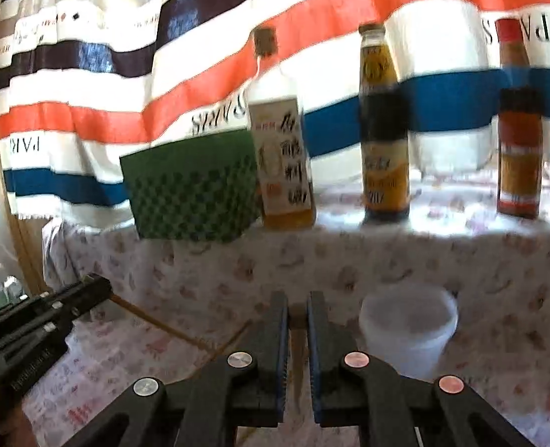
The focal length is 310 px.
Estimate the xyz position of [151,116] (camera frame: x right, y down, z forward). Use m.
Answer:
(-0.209, -0.176, 0.460)

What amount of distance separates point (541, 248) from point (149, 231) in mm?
529

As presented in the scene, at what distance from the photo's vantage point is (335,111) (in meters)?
0.364

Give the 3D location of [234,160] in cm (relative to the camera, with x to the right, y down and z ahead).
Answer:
(-5.2, -7.9, 38.0)

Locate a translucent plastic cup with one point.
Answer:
[406, 333]

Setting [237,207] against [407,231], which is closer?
[407,231]

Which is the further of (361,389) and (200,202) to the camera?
(200,202)

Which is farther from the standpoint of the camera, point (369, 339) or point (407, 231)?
point (407, 231)

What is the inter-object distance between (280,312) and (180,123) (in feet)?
1.490

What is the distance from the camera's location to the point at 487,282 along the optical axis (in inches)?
11.62

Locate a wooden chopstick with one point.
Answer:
(296, 357)

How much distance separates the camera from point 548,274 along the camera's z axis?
0.258m

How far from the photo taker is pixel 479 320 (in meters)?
0.314

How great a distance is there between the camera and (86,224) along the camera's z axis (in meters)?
0.515

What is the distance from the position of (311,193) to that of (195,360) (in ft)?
0.893

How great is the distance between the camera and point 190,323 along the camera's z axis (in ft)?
1.516

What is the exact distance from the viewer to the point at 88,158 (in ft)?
1.609

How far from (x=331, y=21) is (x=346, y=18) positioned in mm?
19

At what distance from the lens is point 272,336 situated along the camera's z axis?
0.305 feet
